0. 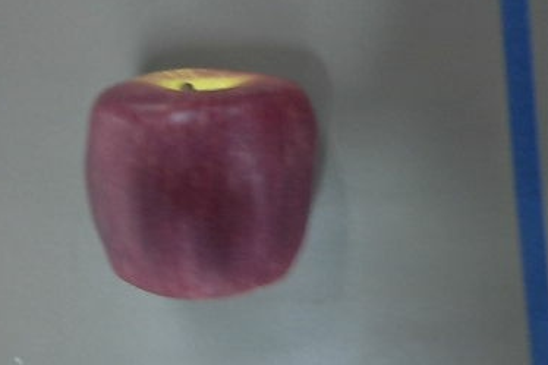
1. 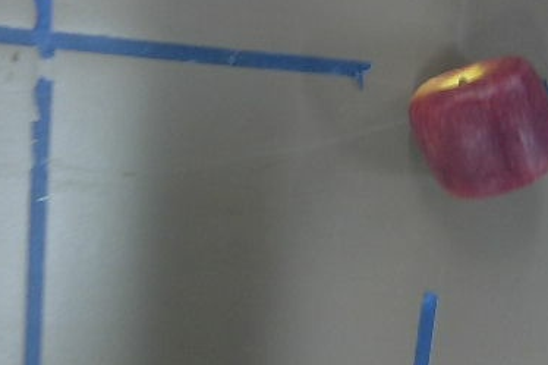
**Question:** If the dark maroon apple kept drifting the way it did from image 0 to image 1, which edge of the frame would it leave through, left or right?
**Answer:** right

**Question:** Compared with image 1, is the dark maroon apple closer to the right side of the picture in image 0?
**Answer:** no

